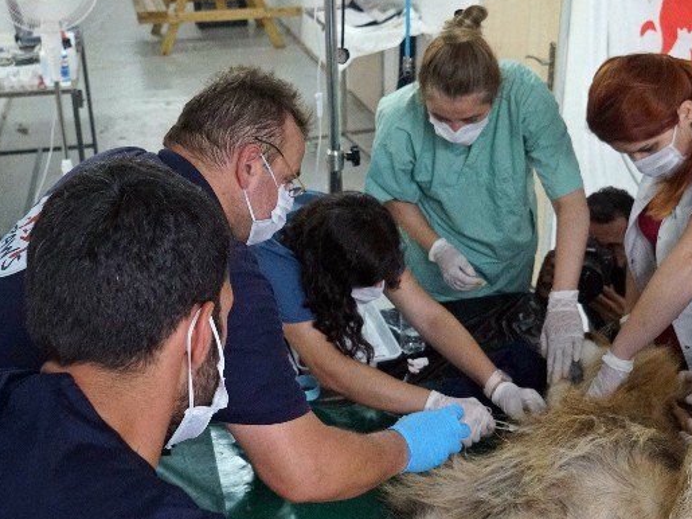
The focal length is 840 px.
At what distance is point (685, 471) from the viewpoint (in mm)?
1468

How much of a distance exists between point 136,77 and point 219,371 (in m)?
7.28

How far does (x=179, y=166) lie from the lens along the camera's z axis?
1.48 m

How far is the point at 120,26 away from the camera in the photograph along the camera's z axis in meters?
9.94

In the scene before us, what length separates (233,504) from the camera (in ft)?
5.92

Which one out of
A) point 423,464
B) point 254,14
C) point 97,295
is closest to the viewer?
point 97,295

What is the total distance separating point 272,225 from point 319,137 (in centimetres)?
409

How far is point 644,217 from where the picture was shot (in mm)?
2155

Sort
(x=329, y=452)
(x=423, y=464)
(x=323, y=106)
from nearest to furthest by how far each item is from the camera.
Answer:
(x=329, y=452), (x=423, y=464), (x=323, y=106)

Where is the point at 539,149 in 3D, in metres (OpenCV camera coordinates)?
(0.55, -0.31, 2.36)

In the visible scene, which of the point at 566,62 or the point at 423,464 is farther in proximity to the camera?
the point at 566,62

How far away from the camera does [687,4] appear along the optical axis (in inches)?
111

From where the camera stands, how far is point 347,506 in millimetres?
1791

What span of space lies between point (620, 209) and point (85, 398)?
2.21m

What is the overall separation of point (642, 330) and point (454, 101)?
0.75 meters

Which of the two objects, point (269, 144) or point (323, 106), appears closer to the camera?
point (269, 144)

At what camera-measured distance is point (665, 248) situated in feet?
6.78

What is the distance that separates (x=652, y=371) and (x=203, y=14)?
23.9 feet

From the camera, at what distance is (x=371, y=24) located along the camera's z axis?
511 cm

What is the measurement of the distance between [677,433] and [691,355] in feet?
1.50

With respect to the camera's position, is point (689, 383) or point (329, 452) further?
point (689, 383)

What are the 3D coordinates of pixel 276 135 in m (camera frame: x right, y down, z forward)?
(-0.13, -0.24, 1.60)

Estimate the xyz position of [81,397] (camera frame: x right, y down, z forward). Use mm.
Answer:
(-286, 149, 918)
